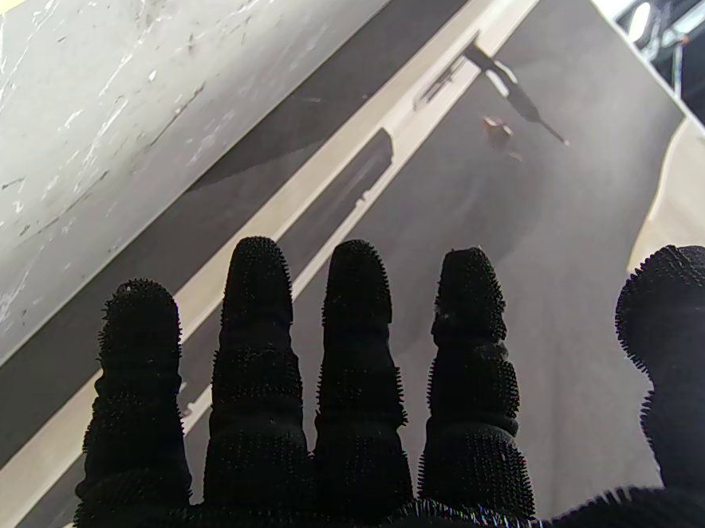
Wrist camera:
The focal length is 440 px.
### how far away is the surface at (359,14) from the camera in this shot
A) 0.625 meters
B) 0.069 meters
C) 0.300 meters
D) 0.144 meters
A)

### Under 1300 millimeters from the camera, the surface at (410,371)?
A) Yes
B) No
A)

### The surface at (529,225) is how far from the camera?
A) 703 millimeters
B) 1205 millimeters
A)

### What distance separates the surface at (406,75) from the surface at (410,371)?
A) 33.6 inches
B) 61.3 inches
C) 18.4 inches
C)

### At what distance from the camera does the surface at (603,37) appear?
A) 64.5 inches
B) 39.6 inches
B)

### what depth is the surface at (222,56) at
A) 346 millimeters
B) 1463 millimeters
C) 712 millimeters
A)

